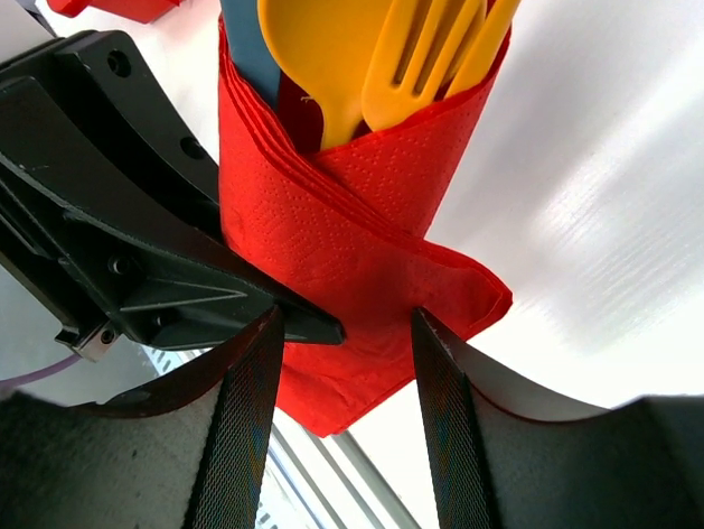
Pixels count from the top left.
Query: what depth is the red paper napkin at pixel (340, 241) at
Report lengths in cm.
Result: 11.5 centimeters
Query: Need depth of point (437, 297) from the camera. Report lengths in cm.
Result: 14.0 centimeters
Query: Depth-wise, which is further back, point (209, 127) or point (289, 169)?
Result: Point (209, 127)
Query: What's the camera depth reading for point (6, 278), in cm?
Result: 59.0 centimeters
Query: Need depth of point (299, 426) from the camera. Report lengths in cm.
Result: 33.9 centimeters
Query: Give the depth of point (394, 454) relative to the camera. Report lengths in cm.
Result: 29.7 centimeters
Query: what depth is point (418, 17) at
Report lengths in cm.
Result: 7.7 centimeters
